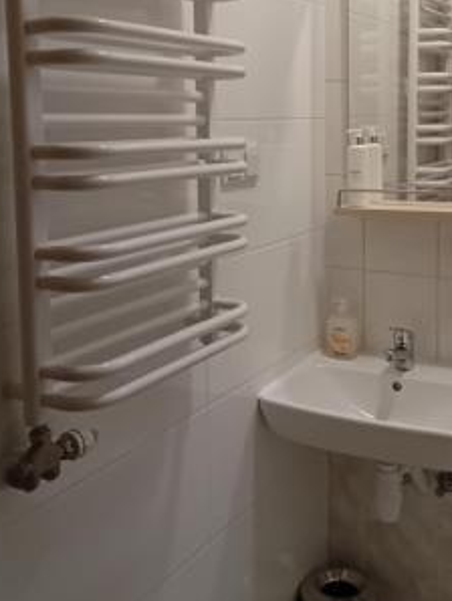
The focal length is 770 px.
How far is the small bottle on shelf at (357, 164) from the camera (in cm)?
208.2
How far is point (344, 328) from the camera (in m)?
2.125
